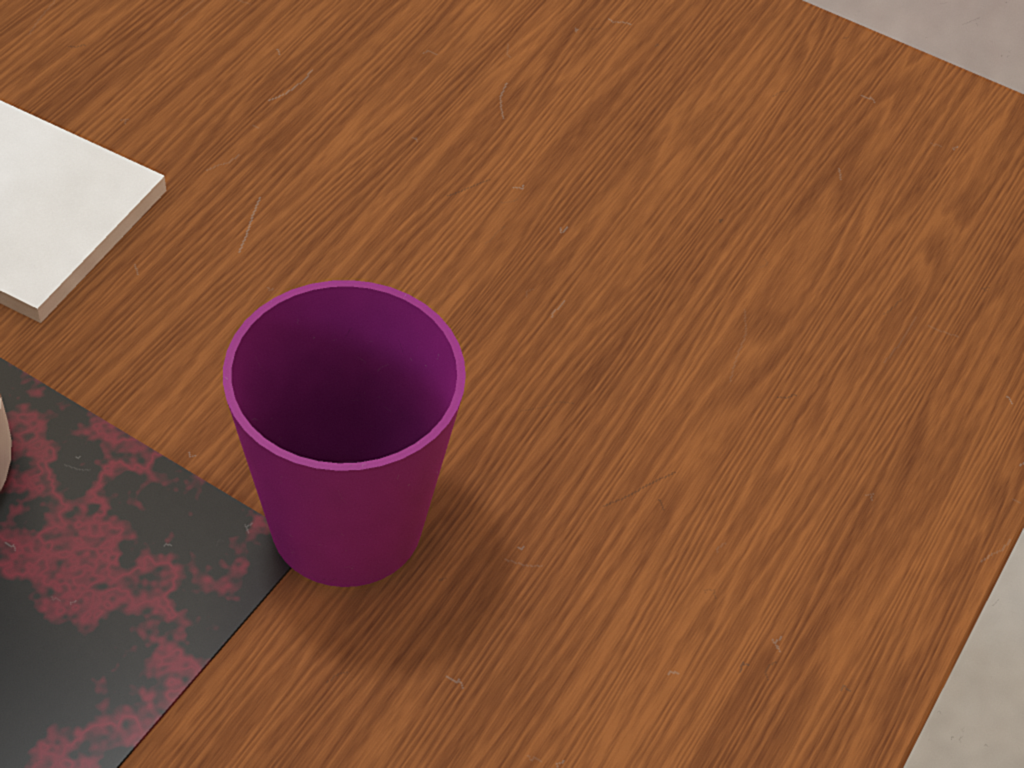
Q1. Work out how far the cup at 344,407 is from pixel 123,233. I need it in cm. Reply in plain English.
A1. I'd say 16.3 centimetres.

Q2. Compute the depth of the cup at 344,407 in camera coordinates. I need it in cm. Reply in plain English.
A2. Depth: 69.5 centimetres.

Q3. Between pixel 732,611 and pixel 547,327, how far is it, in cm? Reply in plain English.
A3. About 15.8 centimetres apart.

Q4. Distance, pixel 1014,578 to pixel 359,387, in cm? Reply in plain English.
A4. Close to 128.5 centimetres.

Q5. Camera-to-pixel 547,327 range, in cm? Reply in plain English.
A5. Around 77.5 centimetres.

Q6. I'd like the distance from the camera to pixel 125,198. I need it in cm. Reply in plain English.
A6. Its depth is about 79.2 centimetres.

